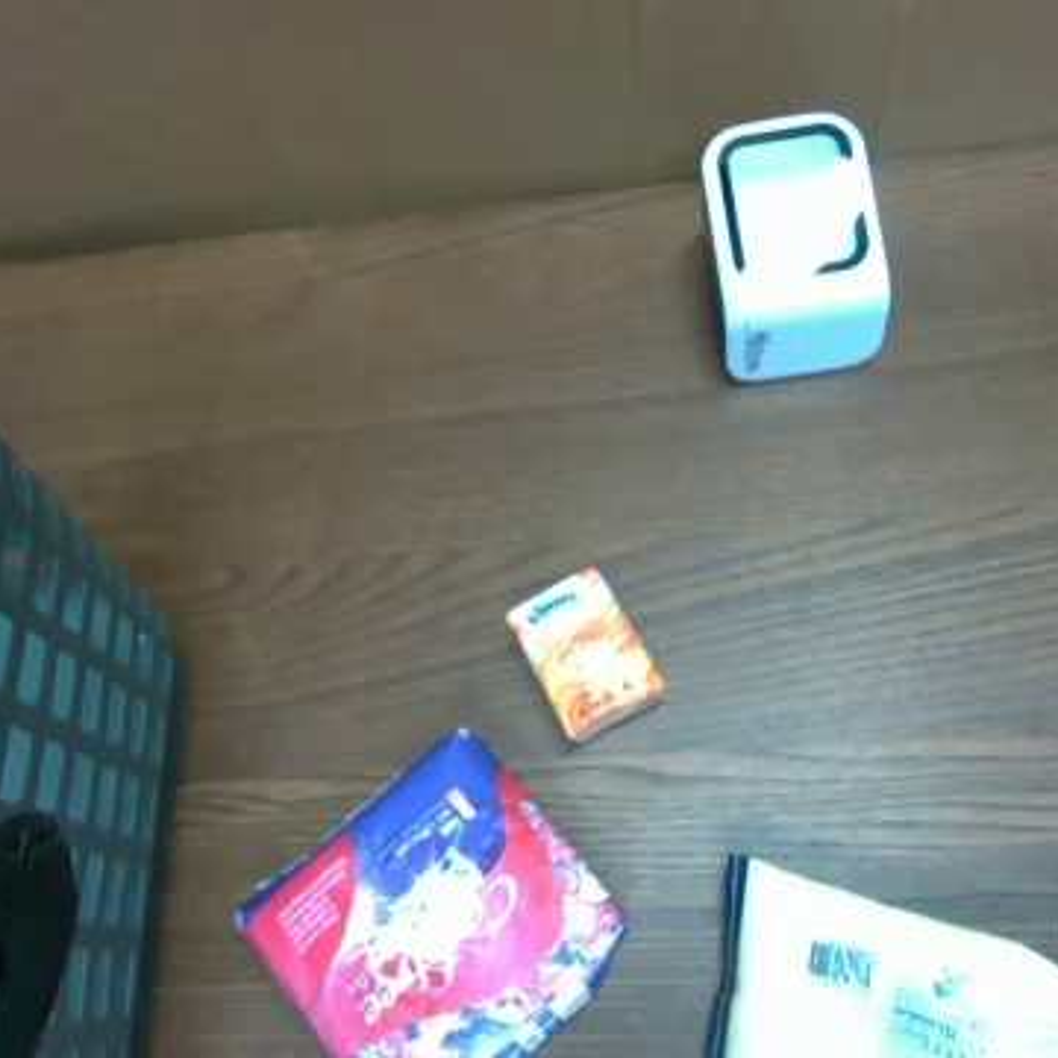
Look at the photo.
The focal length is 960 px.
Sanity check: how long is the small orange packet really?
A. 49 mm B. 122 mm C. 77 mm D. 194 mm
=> C
